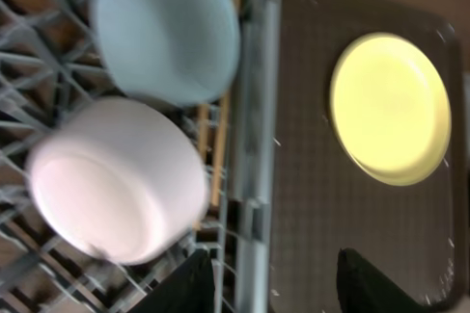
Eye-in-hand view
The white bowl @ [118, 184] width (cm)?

10.7 centimetres.

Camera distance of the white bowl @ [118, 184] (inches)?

7.1 inches.

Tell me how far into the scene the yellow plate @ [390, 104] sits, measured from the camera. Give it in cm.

40.2 centimetres.

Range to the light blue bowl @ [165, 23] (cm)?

19.3 centimetres.

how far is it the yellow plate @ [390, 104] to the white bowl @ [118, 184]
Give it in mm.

338 millimetres.

